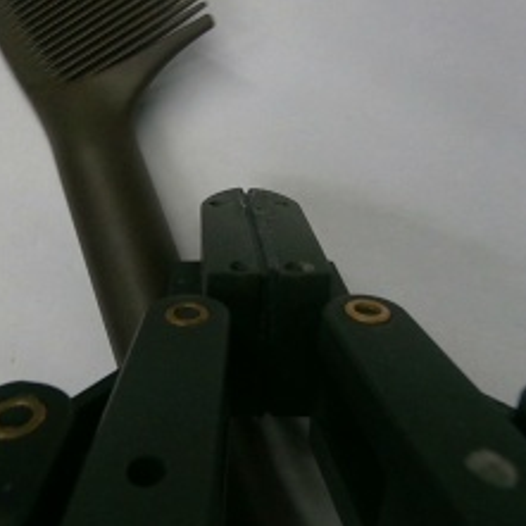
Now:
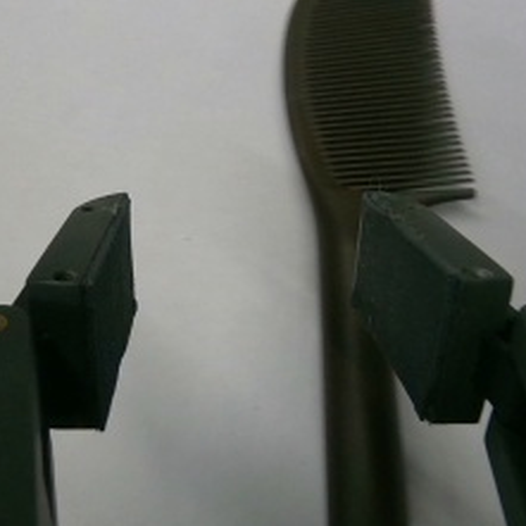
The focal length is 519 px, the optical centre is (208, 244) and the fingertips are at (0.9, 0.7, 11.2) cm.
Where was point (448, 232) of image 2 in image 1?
[93, 95]
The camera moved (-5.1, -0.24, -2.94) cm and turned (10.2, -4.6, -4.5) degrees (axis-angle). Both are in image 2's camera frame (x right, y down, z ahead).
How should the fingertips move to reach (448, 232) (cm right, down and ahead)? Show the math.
In image 1: (93, 95)
Lens distortion: small
With the camera's turn undone = (93, 95) rotated by (-10.2, 4.6, 4.5) degrees = (147, 186)
Disparity in x = 147 − 448 = -301 px
Pixels from centre = 147 − 208 = -61 px
Depth = (focal length × move right − pixels from centre × move ahead) / disparity = (519 × (-5.1) − (-61) × (-2.94)) / (-301) = (-2646.9 − 179.34) / (-301) = -2826.24 / (-301) = 9.4 cm
Right of the camera = (x − centre x) × depth / focal length = (448 − 208) × 9.4 / 519 = 4.3 cm
Down from the camera = (y − centre y) × depth / focal length = (232 − 244) × 9.4 / 519 = -0.2 cm
From the fingertips = (right, down, depth) − fingertips = (4.3, -0.2, 9.4) − (0.9, 0.7, 11.2) = (3.4, -0.9, -1.8) cm
Is that point where the fingertips would close? maybe
